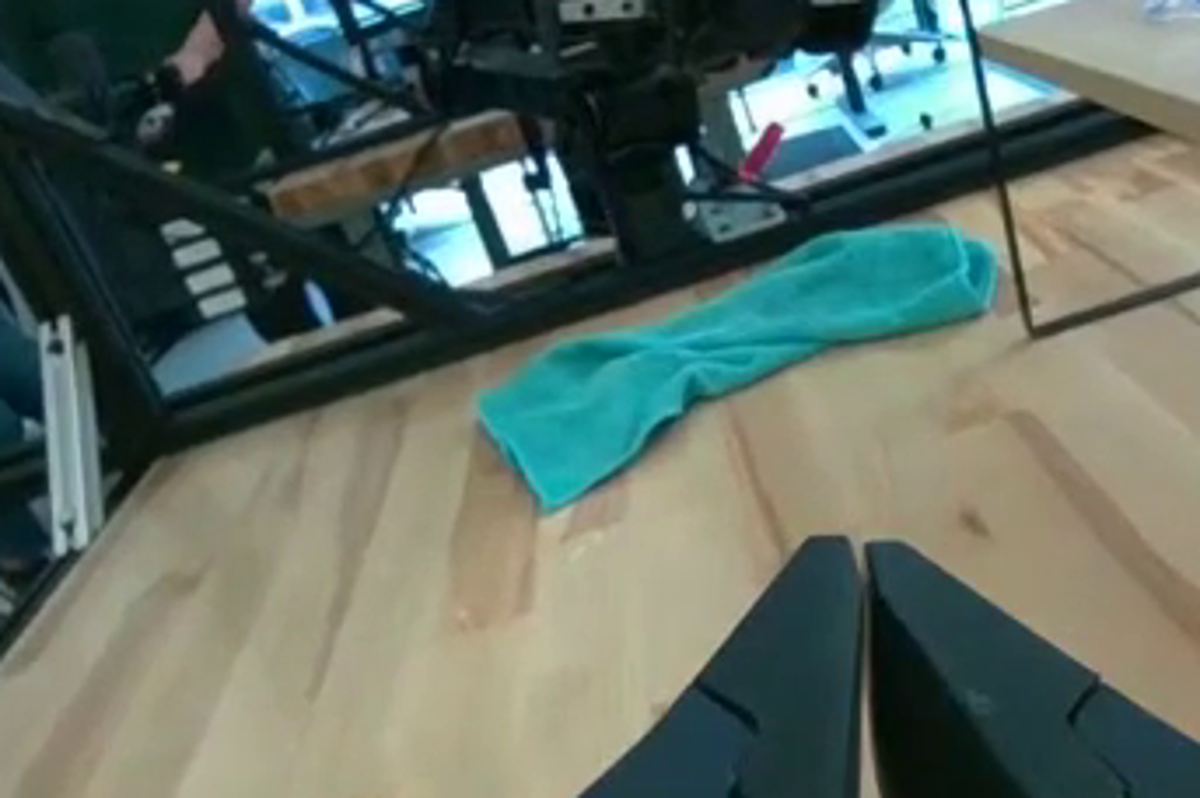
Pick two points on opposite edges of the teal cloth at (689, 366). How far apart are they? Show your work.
True size ≈ 26.3 cm
Opposite edges: (506, 450), (967, 239)
Apparent size = √((967 − 506)² + (450 − 239)²) = 507 px
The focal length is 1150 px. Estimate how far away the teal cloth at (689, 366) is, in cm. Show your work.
Depth = focal length × true size / apparent size = 1150 × 26.3 / 507 = 59.7 cm
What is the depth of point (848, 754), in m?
0.066
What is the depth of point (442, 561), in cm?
51.1
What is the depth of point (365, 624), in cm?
47.9
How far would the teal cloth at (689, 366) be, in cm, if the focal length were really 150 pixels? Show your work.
Depth = focal length × true size / apparent size = 150 × 26.3 / 507 = 7.8 cm
